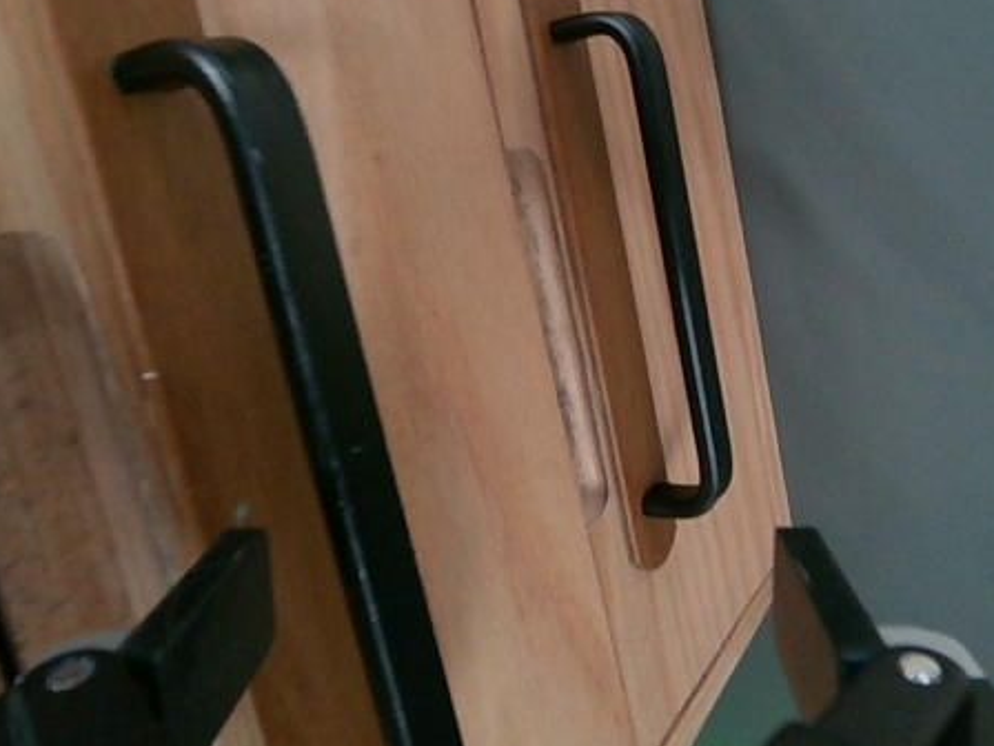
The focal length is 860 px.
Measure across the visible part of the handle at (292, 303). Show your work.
Real size ≈ 12.5 cm
Opposite edges: (185, 40), (447, 684)
Apparent size = √((447 - 185)² + (684 - 40)²) = 695 px
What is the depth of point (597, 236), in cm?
29.2
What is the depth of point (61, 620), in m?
0.137
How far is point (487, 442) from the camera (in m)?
0.234
